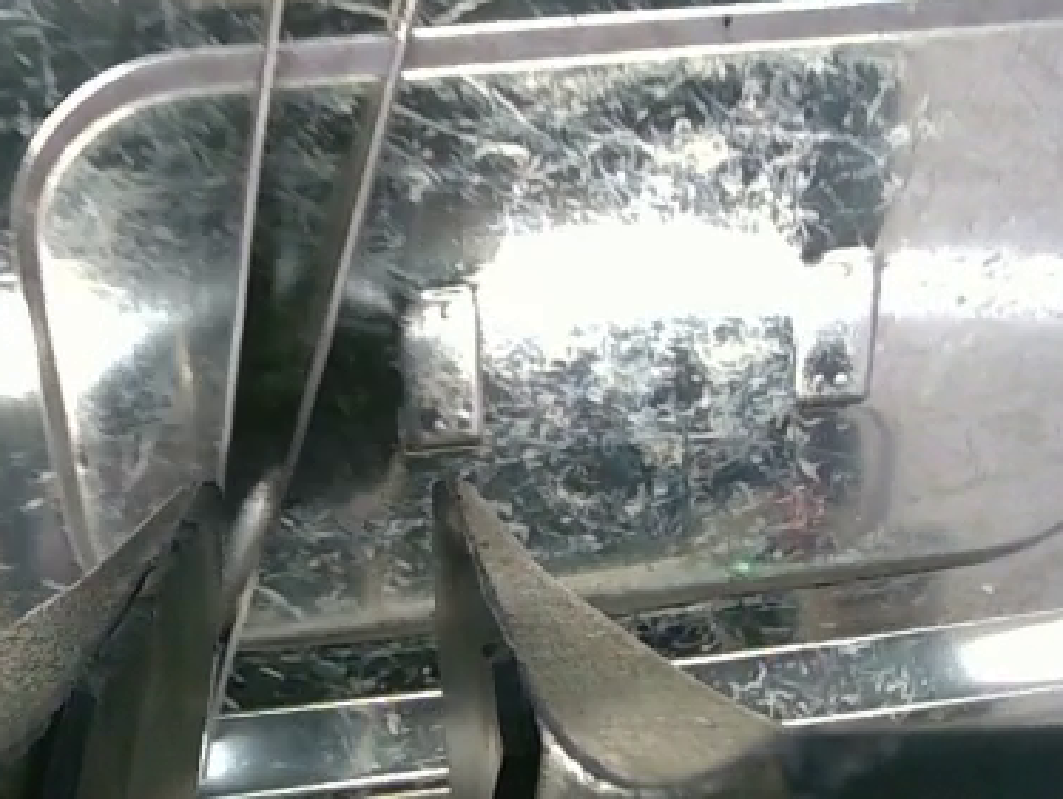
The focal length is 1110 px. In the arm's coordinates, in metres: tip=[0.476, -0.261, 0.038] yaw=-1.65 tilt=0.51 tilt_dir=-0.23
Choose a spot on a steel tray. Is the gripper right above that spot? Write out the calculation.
Steel tray: pixel (817, 263)
Where the gripper would land: (325, 442)
Gap right in the picture ~ 0.072 m
Gap up in the picture ~ 0.026 m
Picture right, in the arm's axes = (cos(yaw), sin(yaw)) = (cos(-1.65), sin(-1.65)) = (-0.079, -0.997)
Picture up, in the arm's axes = (-sin(yaw), cos(yaw)) = (0.997, -0.079)
Move = gap right * picture right + gap up * picture up = 0.072 * (-0.079, -0.997) + 0.026 * (0.997, -0.079) = (0.020, -0.074) m
New position = tip + move = (0.476, -0.261) + (0.020, -0.074) = (0.496, -0.335) m
Length of the move = sqrt(0.020**2 + (-0.074)**2) = 0.077 m
Lined up (within 0.02 m)? 0.077 >= 0.02, so no
